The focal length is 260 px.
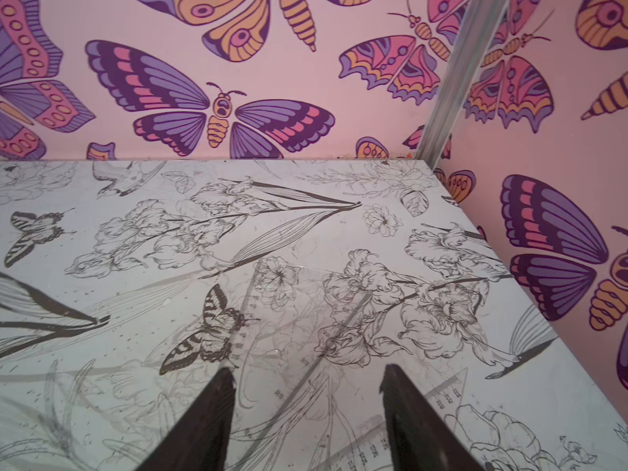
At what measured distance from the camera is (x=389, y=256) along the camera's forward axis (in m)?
0.341

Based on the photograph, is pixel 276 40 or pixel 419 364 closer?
pixel 419 364

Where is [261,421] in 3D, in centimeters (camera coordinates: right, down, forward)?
(-4.2, 13.7, 21.1)

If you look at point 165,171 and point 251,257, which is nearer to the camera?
point 251,257

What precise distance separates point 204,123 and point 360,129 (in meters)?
0.281

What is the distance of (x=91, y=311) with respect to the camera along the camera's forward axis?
0.257 metres

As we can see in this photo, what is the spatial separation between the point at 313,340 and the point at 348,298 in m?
0.060

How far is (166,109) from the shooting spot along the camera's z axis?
1.399 ft

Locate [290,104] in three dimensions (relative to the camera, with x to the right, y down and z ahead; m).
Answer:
(-0.042, -0.210, 0.452)

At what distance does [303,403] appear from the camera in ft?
0.730

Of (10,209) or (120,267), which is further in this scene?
(10,209)

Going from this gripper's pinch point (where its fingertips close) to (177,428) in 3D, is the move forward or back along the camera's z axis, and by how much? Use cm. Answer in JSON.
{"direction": "back", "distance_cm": 2.9}

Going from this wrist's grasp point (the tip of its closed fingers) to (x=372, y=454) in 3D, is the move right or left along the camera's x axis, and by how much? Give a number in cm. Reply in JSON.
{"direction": "right", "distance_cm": 4.5}

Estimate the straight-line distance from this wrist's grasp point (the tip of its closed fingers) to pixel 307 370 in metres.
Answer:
0.156

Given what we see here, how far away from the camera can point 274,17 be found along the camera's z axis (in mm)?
373

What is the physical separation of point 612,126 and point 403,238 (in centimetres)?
22.4

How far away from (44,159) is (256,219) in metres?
0.410

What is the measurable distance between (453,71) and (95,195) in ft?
1.932

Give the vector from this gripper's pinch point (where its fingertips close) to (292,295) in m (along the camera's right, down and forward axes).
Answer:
(-0.023, 0.012, 0.195)

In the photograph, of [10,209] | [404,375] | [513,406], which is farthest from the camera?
[10,209]

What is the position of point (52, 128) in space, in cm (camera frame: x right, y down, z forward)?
(-42.6, -16.3, 41.8)

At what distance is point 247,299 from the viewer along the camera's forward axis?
280 millimetres

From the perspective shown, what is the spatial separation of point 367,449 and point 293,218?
0.832ft

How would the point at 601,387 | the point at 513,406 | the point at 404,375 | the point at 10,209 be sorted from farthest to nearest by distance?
the point at 10,209 > the point at 601,387 > the point at 513,406 > the point at 404,375

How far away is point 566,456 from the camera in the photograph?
0.706 feet

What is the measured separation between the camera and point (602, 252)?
27.5cm

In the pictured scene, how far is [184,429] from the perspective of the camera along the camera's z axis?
0.221ft
